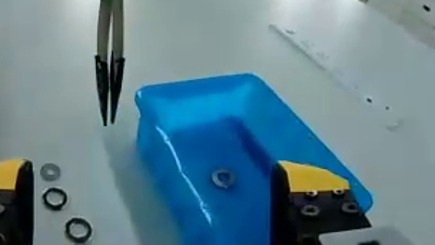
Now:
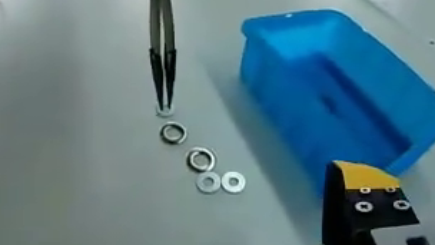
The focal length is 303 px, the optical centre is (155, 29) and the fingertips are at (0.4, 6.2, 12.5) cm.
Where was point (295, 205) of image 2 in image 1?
out of view
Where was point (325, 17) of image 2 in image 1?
[240, 82]
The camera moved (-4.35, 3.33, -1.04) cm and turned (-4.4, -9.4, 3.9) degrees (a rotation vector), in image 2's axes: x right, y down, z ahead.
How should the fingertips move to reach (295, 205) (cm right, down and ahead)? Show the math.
Match in image 1: out of view, so can't triangulate
Depth by eye ≈ 15.1 cm
Right of the camera ≈ 8.8 cm
Down from the camera ≈ 11.0 cm
Offset = (right, down, depth) - fingertips = (8.8, 11.0, 15.1) - (0.4, 6.2, 12.5) = (8.4, 4.8, 2.6) cm
Would closing now pinch that exact spot? no
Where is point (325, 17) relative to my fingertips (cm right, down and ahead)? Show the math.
Match in image 1: (240, 82)
Lens distortion: too large to triangulate
Depth by eye ≈ 26.4 cm
Right of the camera ≈ 16.7 cm
Down from the camera ≈ -1.1 cm
Offset = (right, down, depth) - fingertips = (16.7, -1.1, 26.4) - (0.4, 6.2, 12.5) = (16.3, -7.3, 13.9) cm
Would closing now pinch that exact spot? no
